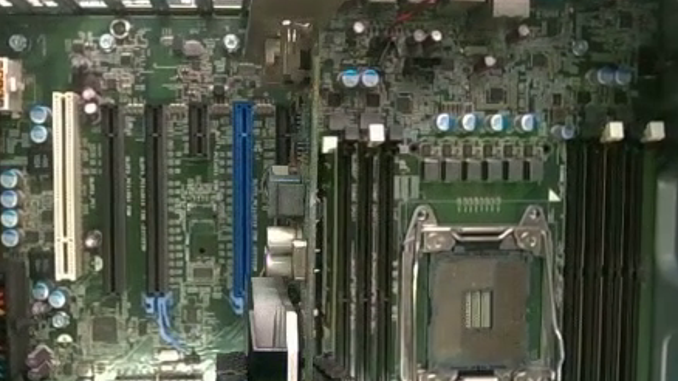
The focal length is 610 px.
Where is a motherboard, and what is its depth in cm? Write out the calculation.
Pixel: (390, 178)
Edges: (2, 222), (640, 231)
Size in pixels = sqrt((640 - 2)^2 + (231 - 222)^2) = 638 px
Actual size ≈ 30.8 cm
Distance from the camera = focal length * actual size / size in pixels = 610 * 30.8 / 638 = 29.4 cm
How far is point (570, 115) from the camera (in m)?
0.298
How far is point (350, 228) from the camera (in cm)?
29.4
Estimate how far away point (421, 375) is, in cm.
29.8
